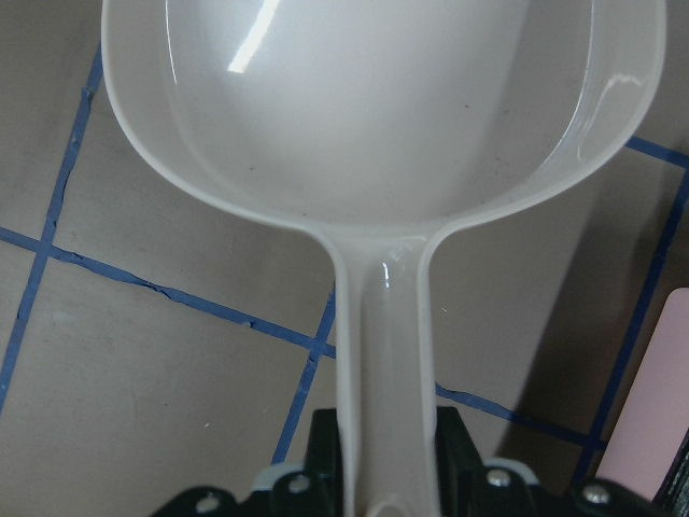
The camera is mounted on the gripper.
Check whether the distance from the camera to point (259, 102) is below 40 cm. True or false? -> True.
